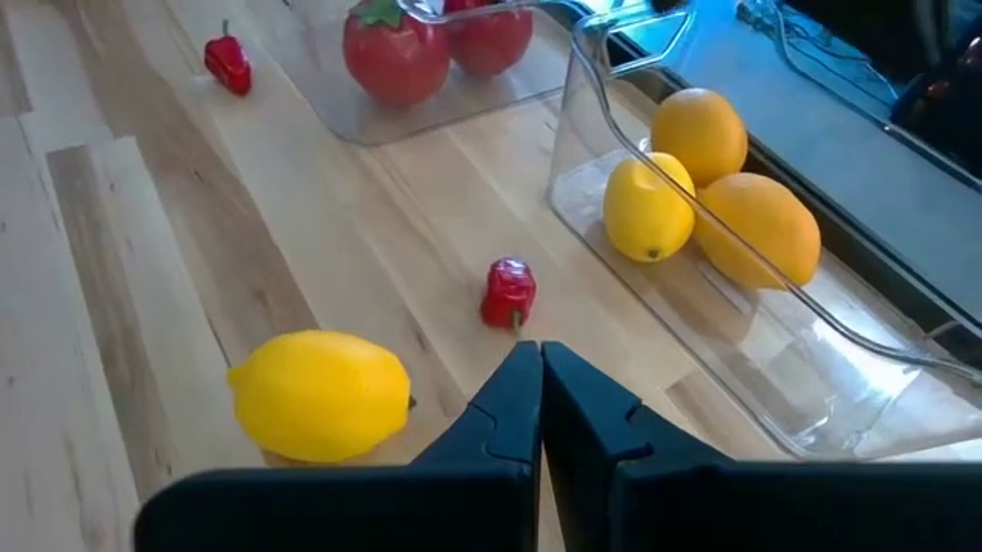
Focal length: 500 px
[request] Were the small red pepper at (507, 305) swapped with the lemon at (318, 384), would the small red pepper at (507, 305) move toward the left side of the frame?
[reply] Yes
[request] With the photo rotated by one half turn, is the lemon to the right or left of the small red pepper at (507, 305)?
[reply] Right
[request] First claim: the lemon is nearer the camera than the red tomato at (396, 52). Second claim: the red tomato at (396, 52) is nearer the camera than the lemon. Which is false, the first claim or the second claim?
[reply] The second claim
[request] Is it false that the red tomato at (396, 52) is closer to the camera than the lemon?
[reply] Yes
